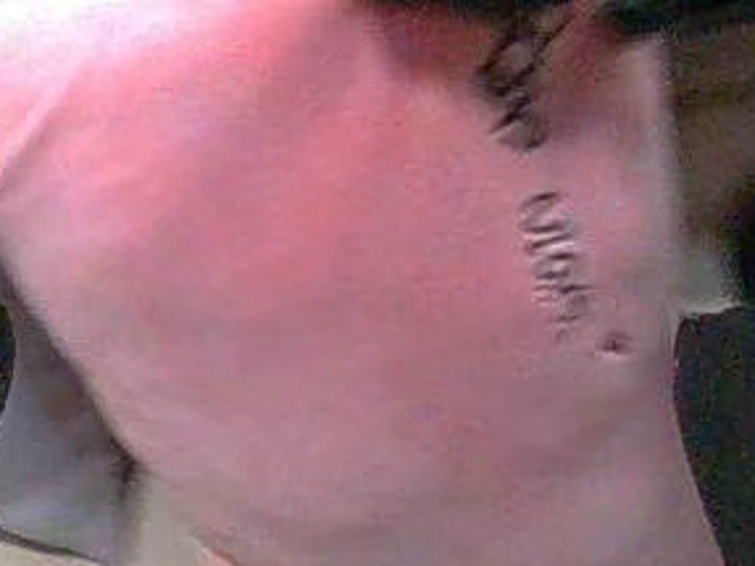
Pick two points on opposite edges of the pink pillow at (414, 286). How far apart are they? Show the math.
Physical size ≈ 24.7 cm
Edges: (70, 357), (678, 233)
Size in pixels = √((678 − 70)² + (357 − 233)²) = 621 px
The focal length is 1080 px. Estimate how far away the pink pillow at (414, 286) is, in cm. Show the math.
Depth = focal length × physical size / size in pixels = 1080 × 24.7 / 621 = 43.0 cm
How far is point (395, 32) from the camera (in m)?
0.36
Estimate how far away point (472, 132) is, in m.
0.37
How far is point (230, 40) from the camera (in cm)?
36.4
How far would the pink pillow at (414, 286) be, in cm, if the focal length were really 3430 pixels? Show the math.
Depth = focal length × physical size / size in pixels = 3430 × 24.7 / 621 = 136.4 cm
